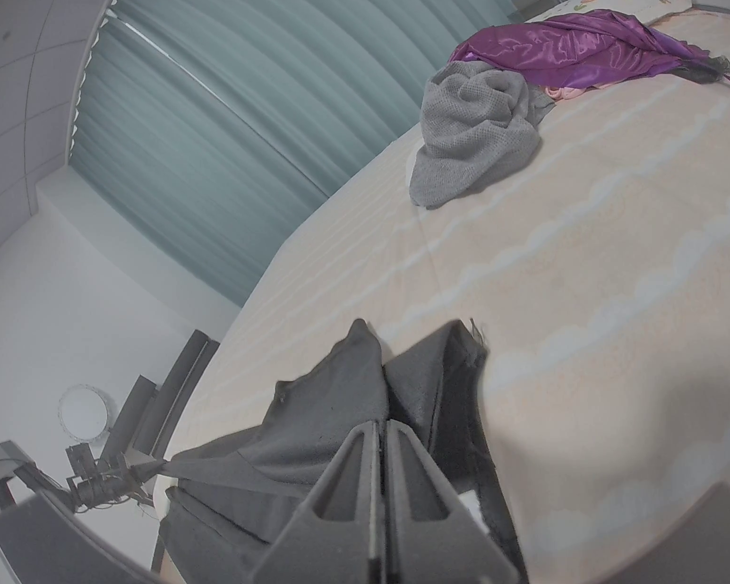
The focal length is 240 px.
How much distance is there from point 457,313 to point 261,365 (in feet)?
1.129

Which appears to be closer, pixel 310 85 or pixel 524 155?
pixel 524 155

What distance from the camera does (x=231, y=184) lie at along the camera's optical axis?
1.523m

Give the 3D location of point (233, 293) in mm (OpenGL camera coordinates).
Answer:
(-1351, -11, -2339)

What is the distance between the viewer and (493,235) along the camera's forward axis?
0.180 meters

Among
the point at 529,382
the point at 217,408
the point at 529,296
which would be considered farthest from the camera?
the point at 217,408

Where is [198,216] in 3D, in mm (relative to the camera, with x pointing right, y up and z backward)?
(-1357, 616, -1729)

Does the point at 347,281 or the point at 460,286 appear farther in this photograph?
the point at 347,281

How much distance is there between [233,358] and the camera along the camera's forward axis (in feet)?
1.892

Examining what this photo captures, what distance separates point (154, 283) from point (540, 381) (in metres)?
2.756

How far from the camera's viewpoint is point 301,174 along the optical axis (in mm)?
1452

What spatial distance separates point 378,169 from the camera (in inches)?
29.98

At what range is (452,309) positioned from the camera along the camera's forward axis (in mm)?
167

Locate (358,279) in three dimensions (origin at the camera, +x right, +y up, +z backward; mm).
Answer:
(-9, 17, -317)

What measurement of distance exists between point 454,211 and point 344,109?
1334mm

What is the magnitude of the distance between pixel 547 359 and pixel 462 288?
0.083 metres

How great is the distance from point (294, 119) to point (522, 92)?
139.8cm

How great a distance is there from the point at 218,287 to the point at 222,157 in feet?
4.408

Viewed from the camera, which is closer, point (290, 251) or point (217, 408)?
point (217, 408)

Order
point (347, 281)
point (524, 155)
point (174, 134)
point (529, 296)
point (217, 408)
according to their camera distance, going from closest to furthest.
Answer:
point (529, 296) → point (524, 155) → point (347, 281) → point (217, 408) → point (174, 134)

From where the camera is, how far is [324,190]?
59.27 inches

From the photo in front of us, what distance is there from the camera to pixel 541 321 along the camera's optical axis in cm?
11.2

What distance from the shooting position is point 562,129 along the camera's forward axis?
188 millimetres
